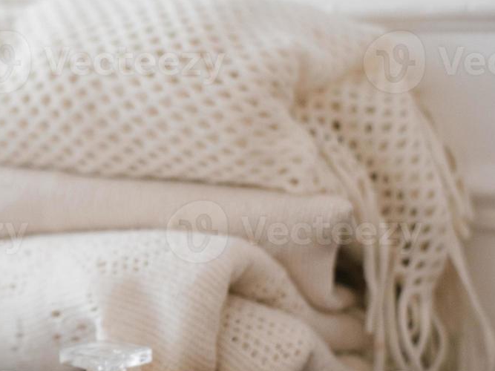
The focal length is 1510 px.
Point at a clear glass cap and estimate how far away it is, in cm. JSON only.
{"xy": [105, 360], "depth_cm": 82.1}
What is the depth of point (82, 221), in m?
0.943
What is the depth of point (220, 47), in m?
0.902
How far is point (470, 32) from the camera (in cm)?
96.2
